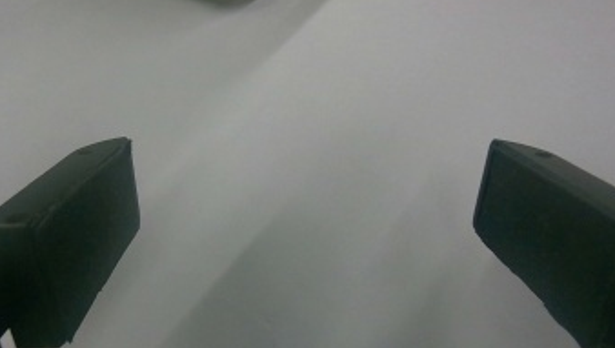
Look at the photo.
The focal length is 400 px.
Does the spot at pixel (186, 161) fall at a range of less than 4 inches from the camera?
no
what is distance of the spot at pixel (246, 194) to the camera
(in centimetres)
13.4 centimetres
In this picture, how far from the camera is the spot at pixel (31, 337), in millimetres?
61 millimetres
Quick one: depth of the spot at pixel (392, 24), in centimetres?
17.2 centimetres
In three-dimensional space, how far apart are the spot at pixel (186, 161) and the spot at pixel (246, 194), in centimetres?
2.8 centimetres
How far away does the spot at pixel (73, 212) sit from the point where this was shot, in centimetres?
6.6 centimetres
